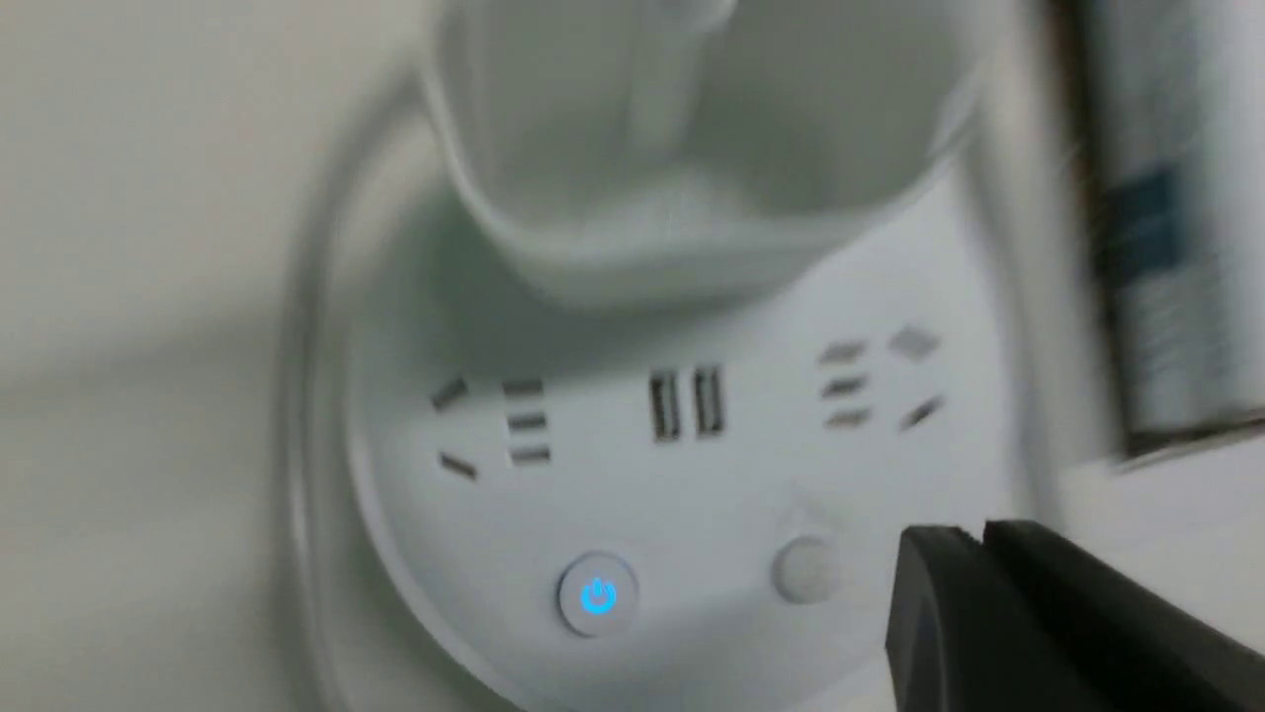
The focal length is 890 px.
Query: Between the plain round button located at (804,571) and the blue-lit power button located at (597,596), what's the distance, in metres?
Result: 0.043m
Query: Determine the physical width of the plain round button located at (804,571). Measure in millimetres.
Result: 14mm
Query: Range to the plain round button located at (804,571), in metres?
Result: 0.186m
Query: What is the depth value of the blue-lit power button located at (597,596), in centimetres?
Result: 18.1cm
